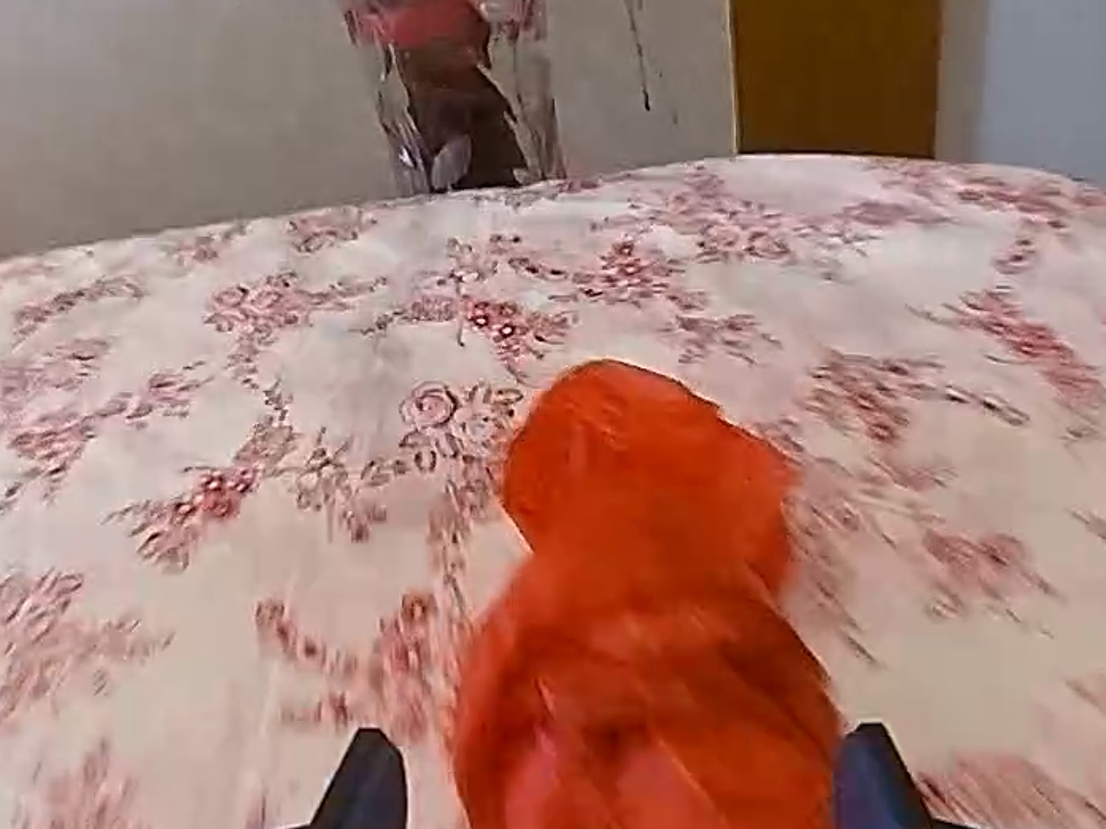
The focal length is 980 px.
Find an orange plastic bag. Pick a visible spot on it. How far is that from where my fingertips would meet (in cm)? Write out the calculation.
Where the fingertips would meet: pixel (628, 782), depth: about 12.9 cm
Orange plastic bag: pixel (653, 701), depth: about 15.0 cm
Forward = object depth - fingertip depth = 15.0 - 12.9 = 2.1 cm
Right of the fingertips: about 0.4 cm
Down from the fingertips: about -0.7 cm
Total distance = sqrt(forward^2 + right^2 + down^2) = sqrt(2.1^2 + 0.4^2 + (-0.7)^2) = 2.2 cm
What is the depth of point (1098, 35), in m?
0.666
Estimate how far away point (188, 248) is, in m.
0.379
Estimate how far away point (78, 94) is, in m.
0.748
